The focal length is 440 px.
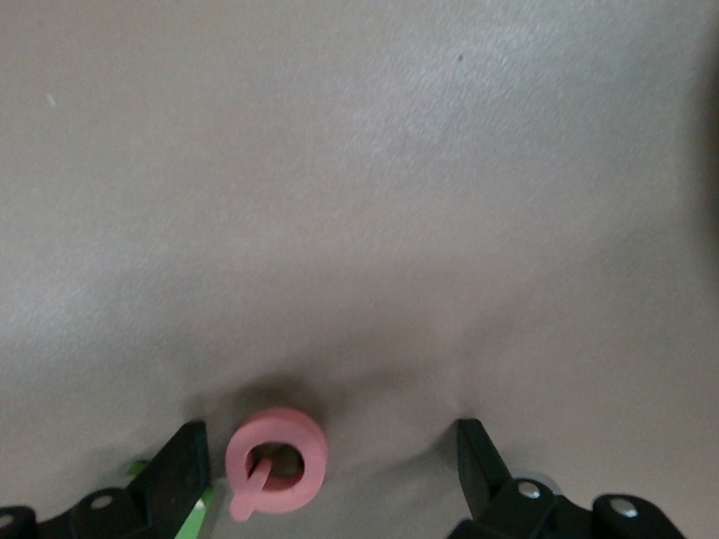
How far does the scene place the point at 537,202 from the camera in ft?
0.440

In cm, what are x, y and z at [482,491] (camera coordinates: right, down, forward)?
(3.3, 6.1, 11.9)

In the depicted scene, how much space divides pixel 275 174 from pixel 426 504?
120 millimetres

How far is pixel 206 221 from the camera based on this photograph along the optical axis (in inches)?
5.28

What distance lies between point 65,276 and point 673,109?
0.195m

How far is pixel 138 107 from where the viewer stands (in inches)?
5.10

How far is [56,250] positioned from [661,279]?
0.628 ft

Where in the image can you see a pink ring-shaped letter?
[276,460]

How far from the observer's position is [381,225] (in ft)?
0.441

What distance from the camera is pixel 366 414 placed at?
0.468 feet

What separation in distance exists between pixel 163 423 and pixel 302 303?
0.062 metres

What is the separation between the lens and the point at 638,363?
0.462ft

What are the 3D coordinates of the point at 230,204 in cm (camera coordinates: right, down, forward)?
(-4.0, -2.0, 13.4)

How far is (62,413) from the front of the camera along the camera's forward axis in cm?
14.2

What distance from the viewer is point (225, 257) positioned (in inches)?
5.34
